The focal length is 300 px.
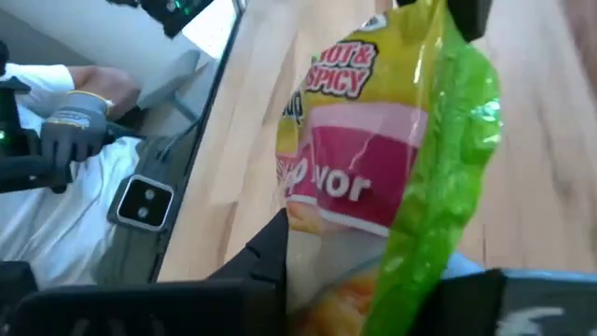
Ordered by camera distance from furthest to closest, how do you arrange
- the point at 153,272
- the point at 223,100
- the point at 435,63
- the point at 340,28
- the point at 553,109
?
the point at 223,100 > the point at 153,272 > the point at 340,28 > the point at 553,109 > the point at 435,63

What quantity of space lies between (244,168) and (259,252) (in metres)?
0.198

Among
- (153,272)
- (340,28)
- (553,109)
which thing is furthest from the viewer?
(153,272)

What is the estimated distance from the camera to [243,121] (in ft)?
0.983

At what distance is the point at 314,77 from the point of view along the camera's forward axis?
74 mm

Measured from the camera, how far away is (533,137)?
0.130 m

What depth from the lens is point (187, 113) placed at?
768 mm

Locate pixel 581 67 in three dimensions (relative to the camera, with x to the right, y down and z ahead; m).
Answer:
(0.120, -0.044, 0.129)

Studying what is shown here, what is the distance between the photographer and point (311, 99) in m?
0.073

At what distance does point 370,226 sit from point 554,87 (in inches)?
5.13

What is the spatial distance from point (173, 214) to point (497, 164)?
278 mm

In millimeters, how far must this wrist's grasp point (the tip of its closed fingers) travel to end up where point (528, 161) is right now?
89

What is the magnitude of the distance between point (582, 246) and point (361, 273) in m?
0.097

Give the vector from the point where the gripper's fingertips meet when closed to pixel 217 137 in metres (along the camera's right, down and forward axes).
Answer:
(-0.102, -0.052, 0.211)

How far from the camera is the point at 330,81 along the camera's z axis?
0.070m

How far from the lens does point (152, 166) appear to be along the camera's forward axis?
308mm

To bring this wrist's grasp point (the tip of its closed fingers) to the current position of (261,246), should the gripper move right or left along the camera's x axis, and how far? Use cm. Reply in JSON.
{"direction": "left", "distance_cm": 2.1}

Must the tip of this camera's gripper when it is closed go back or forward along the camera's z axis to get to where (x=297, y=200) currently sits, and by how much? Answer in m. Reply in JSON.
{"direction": "back", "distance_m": 0.037}

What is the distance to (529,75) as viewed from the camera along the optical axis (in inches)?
5.58

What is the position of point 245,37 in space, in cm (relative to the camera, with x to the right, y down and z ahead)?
(-7.5, -16.9, 38.7)

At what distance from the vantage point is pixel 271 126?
263mm

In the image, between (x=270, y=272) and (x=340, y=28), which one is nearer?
(x=270, y=272)

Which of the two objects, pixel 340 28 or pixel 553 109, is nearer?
pixel 553 109

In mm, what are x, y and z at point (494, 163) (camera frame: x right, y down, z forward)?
(86, -3, 135)

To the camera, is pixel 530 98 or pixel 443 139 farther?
pixel 530 98

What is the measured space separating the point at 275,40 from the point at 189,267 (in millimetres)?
244
